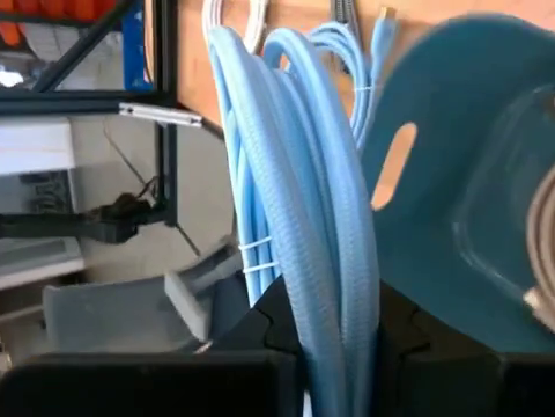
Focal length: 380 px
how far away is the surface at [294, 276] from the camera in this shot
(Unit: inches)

Roughly 2.5 inches from the viewpoint.

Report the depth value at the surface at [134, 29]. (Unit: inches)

Maybe 92.4 inches.

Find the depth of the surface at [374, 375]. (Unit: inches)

Looks like 2.7 inches.

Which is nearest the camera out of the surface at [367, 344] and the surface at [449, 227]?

The closer one is the surface at [367, 344].

